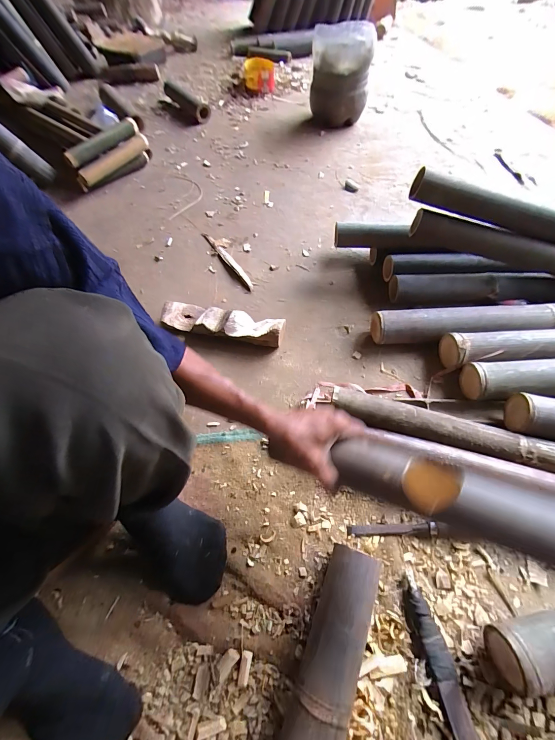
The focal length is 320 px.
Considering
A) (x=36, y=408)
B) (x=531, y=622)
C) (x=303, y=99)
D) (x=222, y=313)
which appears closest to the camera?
(x=36, y=408)

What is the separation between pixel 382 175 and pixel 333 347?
804mm

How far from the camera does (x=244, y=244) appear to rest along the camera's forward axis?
0.96 metres

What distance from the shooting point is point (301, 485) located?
58.8cm

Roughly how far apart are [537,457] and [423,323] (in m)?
0.32

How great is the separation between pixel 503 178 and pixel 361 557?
1.35m

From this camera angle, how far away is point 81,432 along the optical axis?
0.516 ft

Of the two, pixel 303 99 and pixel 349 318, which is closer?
pixel 349 318

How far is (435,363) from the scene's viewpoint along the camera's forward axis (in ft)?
2.34

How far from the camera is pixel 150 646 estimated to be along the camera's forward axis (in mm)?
473

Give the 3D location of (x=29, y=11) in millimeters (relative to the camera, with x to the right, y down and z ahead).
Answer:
(-1088, -1576, 1387)

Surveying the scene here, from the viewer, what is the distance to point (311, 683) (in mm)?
395

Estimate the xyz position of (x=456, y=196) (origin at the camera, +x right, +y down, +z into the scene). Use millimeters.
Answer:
(385, -373, 679)

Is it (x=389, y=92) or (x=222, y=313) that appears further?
(x=389, y=92)

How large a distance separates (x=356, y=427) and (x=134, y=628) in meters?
0.46

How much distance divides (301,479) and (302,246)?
0.68 meters

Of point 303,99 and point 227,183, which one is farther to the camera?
point 303,99

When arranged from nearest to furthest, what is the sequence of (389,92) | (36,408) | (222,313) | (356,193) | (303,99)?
1. (36,408)
2. (222,313)
3. (356,193)
4. (303,99)
5. (389,92)

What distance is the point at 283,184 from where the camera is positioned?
111.6 centimetres

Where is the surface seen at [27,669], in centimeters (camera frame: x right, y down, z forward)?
(-30.5, 36.6, 38.5)

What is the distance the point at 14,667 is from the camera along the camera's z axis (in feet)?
1.25

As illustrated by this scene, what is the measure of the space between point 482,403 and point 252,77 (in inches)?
64.94

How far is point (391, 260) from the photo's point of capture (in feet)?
2.63
